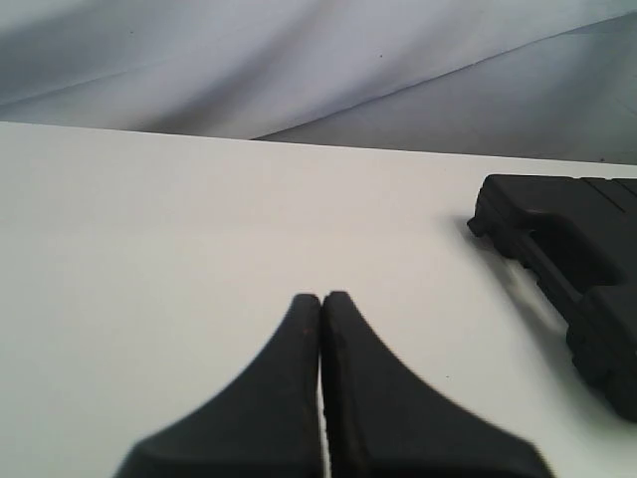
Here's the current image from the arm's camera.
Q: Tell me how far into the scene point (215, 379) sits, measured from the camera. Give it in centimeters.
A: about 33.7 cm
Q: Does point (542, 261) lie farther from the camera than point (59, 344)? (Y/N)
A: Y
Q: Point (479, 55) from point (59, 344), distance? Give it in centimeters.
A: about 83.2 cm
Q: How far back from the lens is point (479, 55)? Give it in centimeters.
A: about 90.9 cm
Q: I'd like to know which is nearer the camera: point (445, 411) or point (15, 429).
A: point (445, 411)
